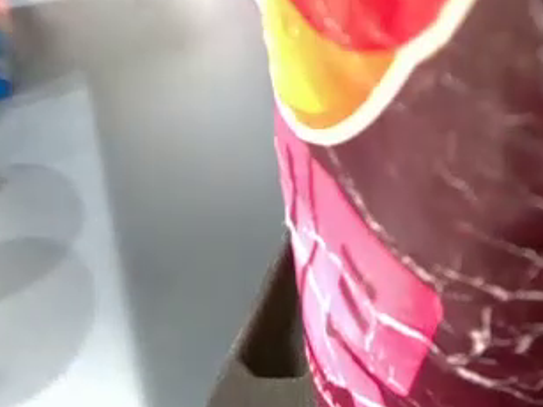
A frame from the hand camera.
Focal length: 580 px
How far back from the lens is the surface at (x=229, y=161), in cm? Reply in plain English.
Measured from the camera, the surface at (x=229, y=161) is 26.8 cm away.

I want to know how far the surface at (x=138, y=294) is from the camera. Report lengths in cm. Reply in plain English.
From the viewpoint of this photo, the surface at (x=138, y=294) is 23.0 cm away.

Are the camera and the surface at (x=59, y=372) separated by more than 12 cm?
yes

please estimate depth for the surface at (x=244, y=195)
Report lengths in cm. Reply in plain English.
In camera coordinates, the surface at (x=244, y=195) has a depth of 25.3 cm.

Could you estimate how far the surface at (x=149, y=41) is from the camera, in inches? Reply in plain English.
In this image, the depth of the surface at (x=149, y=41) is roughly 13.6 in.

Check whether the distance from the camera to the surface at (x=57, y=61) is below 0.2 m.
no

